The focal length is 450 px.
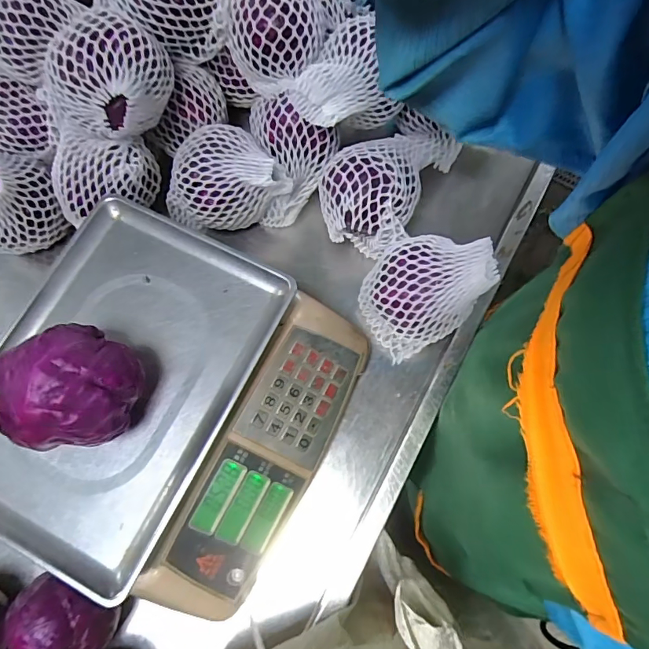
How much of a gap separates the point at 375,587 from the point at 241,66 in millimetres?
639

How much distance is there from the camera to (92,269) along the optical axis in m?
0.484

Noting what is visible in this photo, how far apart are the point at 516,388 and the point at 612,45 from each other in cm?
18.2

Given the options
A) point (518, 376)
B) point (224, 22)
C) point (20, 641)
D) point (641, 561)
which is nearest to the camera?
point (641, 561)

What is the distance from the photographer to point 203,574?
448 millimetres

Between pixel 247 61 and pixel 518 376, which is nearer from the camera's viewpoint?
pixel 518 376

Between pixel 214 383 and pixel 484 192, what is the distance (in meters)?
0.434

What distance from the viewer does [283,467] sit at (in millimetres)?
483

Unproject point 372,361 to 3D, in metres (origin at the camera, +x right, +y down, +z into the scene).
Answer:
(0.060, 0.047, 0.559)

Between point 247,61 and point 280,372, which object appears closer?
point 280,372

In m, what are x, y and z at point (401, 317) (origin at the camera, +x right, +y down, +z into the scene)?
(0.084, -0.008, 0.489)

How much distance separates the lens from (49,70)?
0.465 metres

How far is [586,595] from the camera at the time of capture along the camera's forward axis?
0.231 metres

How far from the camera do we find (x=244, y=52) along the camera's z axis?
520 millimetres

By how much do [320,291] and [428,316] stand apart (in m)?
0.169

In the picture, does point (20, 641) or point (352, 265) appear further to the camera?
point (352, 265)

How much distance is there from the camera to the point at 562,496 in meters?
0.233

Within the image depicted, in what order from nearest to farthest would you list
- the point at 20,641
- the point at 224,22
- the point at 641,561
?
the point at 641,561 < the point at 20,641 < the point at 224,22

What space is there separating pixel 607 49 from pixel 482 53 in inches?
2.35

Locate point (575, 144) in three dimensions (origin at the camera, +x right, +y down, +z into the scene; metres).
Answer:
(0.166, -0.119, 0.297)

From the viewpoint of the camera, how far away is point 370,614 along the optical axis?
489 mm

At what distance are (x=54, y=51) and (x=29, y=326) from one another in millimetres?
283

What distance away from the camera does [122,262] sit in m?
0.491
